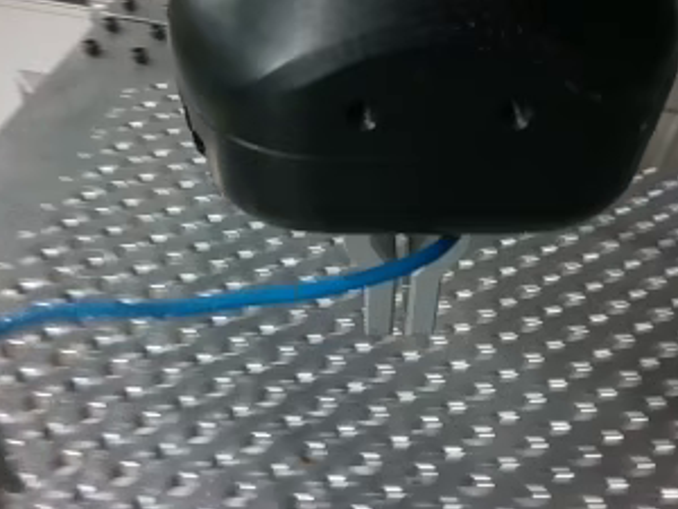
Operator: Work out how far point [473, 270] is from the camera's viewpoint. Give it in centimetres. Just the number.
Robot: 31.5
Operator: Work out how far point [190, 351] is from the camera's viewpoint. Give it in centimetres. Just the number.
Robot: 26.8
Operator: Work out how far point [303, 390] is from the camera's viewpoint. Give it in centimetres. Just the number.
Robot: 26.0
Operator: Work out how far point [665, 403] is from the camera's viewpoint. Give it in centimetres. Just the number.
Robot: 27.3
